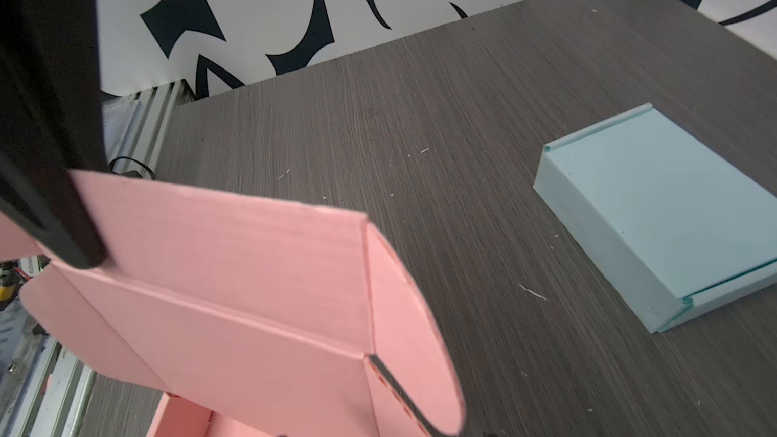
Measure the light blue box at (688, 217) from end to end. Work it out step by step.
True size ≈ 15.5 cm
Endpoints: (609, 119), (749, 292)
Size in pixels = √((749 - 609)² + (292 - 119)²) = 223 px
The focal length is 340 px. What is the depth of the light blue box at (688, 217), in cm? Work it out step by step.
Depth = focal length × true size / size in pixels = 340 × 15.5 / 223 = 23.6 cm
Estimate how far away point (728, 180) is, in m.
0.241
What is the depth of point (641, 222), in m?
0.236
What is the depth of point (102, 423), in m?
0.274
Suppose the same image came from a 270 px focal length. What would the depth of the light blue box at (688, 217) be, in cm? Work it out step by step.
Depth = focal length × true size / size in pixels = 270 × 15.5 / 223 = 18.8 cm
